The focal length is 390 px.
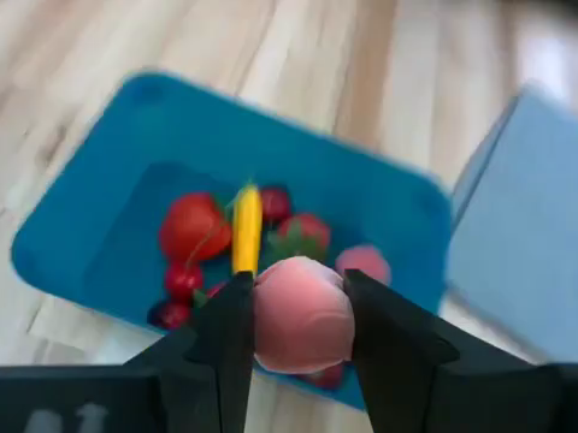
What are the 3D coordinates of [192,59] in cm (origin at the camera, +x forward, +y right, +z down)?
(30.3, -7.7, -12.4)

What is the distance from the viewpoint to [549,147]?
0.354 metres

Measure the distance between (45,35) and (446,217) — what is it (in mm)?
306

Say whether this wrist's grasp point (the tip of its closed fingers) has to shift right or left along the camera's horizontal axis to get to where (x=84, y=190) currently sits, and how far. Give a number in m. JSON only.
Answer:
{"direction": "left", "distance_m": 0.103}

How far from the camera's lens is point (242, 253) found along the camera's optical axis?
21.9 cm

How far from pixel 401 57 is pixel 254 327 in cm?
34.4

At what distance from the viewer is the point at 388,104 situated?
335 millimetres

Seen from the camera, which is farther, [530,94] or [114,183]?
[530,94]

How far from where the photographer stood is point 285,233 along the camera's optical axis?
0.744ft

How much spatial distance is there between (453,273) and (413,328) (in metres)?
0.219

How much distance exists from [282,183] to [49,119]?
16.2cm

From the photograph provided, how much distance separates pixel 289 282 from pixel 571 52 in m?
0.493

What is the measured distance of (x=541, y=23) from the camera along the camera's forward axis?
0.450m

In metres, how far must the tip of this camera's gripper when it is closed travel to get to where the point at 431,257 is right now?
0.127

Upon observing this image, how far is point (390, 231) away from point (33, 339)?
210mm

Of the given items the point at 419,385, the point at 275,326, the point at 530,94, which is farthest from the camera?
the point at 530,94

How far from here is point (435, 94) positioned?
13.97 inches

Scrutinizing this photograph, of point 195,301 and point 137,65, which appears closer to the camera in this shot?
point 195,301

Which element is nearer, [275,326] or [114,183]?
[275,326]

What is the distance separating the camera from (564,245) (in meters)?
0.308

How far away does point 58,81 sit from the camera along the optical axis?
26.4 centimetres

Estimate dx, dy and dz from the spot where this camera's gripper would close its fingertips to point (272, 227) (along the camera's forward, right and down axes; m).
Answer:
(0.132, -0.013, -0.013)

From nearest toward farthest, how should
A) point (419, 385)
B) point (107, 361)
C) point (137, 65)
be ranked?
point (419, 385) → point (107, 361) → point (137, 65)

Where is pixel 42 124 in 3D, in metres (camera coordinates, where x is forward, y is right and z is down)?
(0.247, -0.164, -0.061)

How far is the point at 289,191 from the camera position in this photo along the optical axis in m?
0.254

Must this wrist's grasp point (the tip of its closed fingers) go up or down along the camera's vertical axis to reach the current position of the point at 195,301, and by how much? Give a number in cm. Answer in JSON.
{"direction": "down", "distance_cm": 2.4}

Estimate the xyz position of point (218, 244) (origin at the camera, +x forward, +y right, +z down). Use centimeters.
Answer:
(21.1, -3.9, 1.6)
